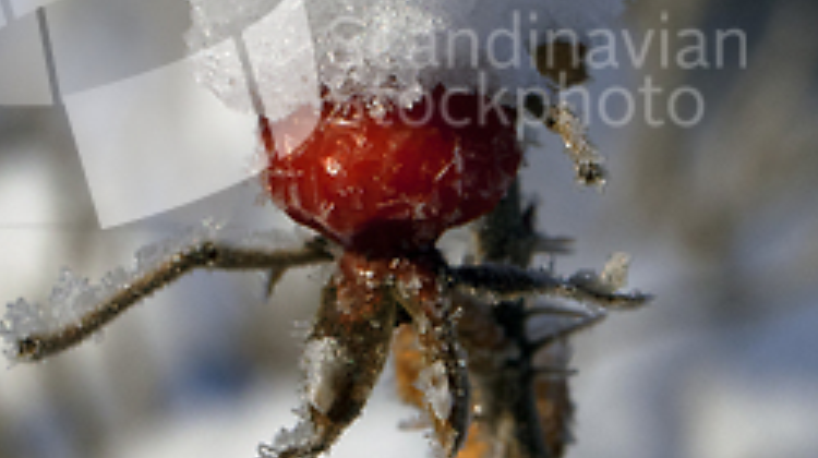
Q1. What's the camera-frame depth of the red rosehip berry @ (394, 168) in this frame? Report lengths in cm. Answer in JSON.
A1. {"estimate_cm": 14.1}

